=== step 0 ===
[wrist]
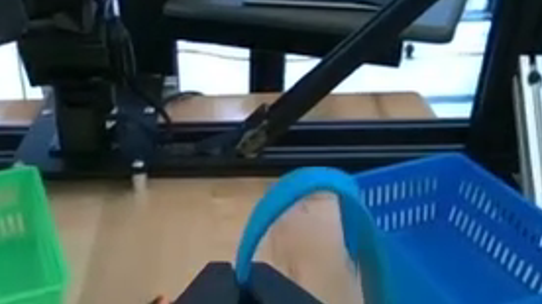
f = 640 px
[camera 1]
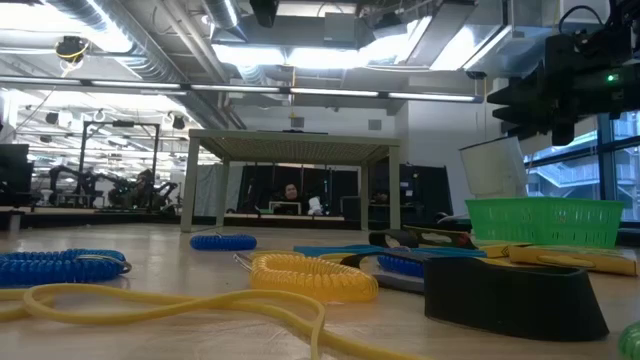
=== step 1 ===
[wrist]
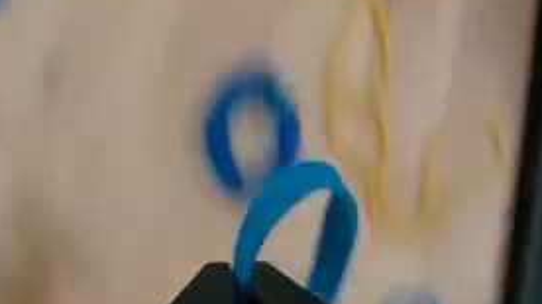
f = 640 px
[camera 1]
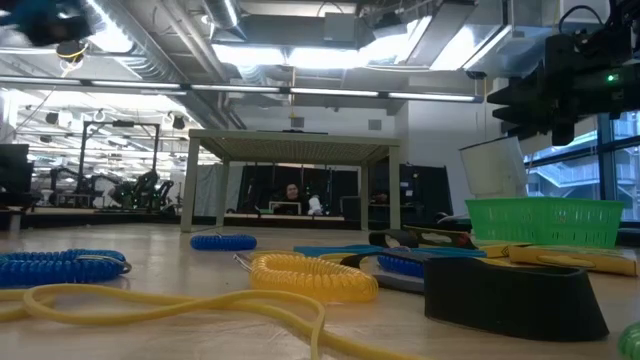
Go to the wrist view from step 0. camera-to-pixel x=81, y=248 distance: 47.9 centimetres
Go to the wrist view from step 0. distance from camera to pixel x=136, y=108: 61.2 centimetres
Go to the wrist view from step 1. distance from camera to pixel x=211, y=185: 27.2 centimetres
